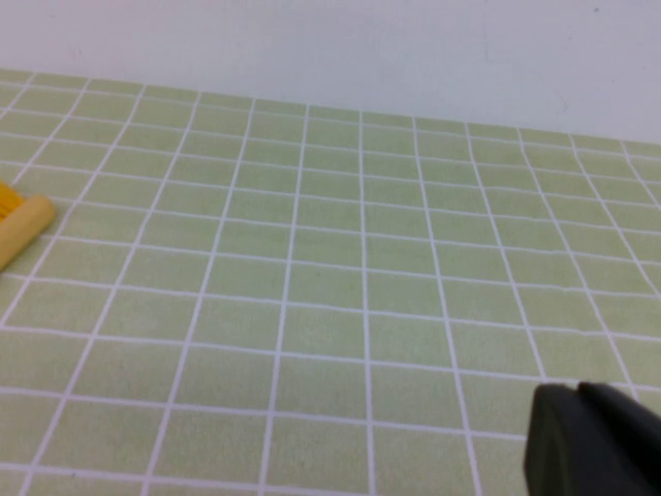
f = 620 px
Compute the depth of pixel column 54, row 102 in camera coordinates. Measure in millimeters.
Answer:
About 482 mm
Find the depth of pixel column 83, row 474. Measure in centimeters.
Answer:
About 26.3 cm
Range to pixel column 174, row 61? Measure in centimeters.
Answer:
About 53.9 cm
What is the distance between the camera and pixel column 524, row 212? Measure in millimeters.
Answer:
About 476 mm
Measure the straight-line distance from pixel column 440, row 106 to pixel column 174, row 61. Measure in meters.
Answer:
About 0.235 m
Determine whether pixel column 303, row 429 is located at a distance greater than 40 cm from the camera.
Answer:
No
